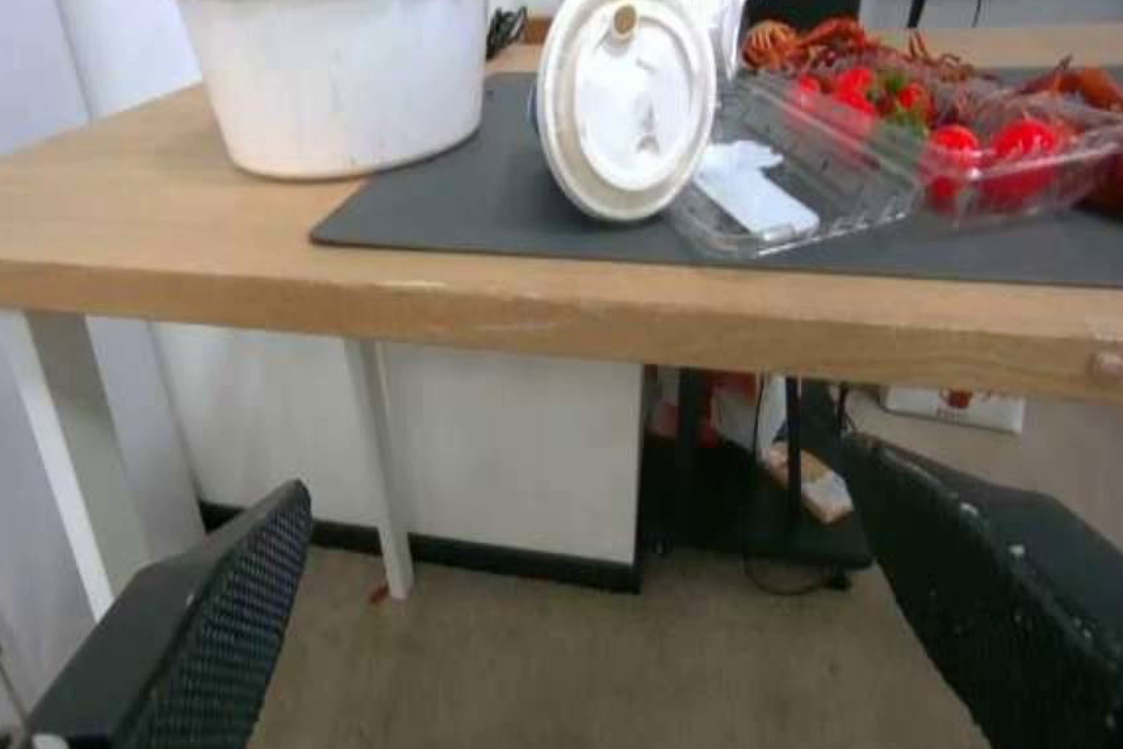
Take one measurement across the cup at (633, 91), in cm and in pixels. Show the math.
Real span ~ 8.8 cm
Opposite edges: (536, 91), (716, 91)
Apparent span = 716 - 536 = 180 px
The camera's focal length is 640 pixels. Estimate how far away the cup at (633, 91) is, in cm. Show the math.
Depth = focal length * real span / apparent span = 640 * 8.8 / 180 = 31.3 cm
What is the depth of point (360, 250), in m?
0.332
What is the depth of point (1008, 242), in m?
0.285
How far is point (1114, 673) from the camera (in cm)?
6.6
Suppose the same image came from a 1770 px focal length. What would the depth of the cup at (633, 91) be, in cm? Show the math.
Depth = focal length * real span / apparent span = 1770 * 8.8 / 180 = 86.5 cm
